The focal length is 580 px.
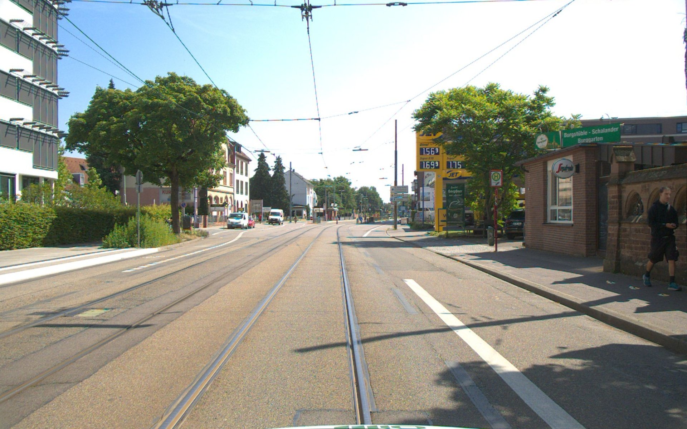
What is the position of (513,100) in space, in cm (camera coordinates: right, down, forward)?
(965, -618, 3390)

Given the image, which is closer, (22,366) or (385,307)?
(22,366)

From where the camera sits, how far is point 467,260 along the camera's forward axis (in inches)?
768

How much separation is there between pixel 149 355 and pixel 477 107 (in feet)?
96.4

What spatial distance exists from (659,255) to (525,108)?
79.4ft

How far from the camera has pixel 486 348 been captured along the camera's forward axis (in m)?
6.82

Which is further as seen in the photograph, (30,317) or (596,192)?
(596,192)

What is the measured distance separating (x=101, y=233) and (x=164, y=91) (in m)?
8.61

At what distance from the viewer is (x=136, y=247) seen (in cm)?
2633

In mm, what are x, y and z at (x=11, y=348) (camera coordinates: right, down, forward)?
(-4079, 1585, 6986)

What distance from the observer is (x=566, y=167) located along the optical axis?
18.5 meters

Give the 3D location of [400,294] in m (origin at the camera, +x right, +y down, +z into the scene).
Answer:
(1.01, 1.57, 11.48)

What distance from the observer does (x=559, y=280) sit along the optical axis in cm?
1308

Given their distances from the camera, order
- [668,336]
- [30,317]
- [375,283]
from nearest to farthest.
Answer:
[668,336], [30,317], [375,283]

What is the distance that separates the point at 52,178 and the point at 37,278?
30.9 m

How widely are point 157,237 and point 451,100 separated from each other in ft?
62.0

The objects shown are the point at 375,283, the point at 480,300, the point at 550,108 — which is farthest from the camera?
the point at 550,108

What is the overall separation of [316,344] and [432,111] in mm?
29672

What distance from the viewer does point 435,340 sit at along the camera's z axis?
7124 mm

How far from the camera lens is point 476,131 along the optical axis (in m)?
31.3

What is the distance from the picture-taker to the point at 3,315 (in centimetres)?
970

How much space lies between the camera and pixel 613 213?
14.0 m

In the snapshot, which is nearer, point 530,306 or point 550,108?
point 530,306
